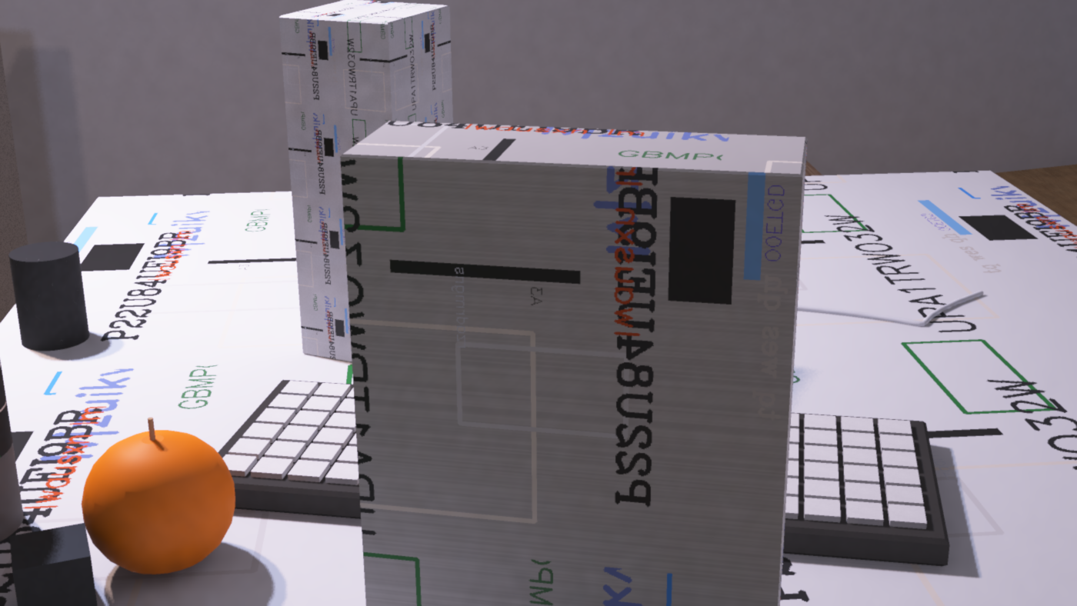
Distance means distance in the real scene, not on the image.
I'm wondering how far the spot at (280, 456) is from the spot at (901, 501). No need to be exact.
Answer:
Approx. 302 millimetres.
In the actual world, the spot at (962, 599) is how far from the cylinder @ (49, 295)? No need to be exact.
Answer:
Approx. 570 millimetres.
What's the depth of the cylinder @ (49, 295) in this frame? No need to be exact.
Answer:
Approx. 869 millimetres.
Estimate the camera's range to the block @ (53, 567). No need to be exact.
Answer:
Approx. 577 millimetres.
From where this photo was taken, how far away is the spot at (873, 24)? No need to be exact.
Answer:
Approx. 4463 millimetres.
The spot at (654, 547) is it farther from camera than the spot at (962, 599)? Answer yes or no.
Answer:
No.
